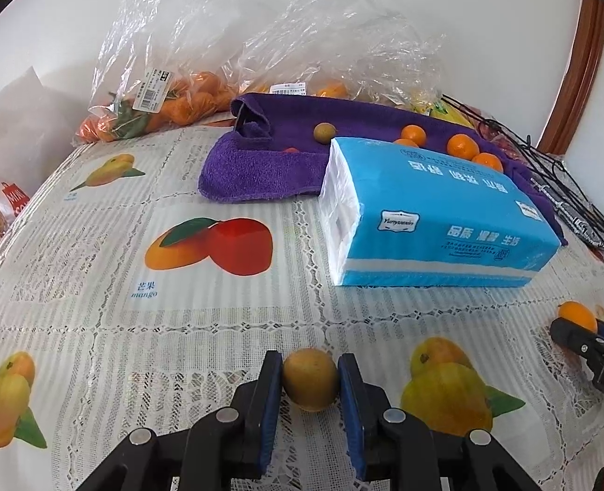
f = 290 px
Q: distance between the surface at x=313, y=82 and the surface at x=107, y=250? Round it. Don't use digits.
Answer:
thirty-three centimetres
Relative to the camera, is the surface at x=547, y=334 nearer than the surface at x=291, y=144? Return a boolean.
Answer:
true
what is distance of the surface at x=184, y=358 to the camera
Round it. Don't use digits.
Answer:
twelve centimetres
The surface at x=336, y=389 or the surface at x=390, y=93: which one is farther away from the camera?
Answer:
the surface at x=390, y=93
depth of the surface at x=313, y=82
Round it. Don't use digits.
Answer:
thirty-five centimetres
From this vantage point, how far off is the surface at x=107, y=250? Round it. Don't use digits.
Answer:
seventeen centimetres
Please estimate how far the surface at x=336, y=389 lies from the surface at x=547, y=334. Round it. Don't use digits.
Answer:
seventeen centimetres
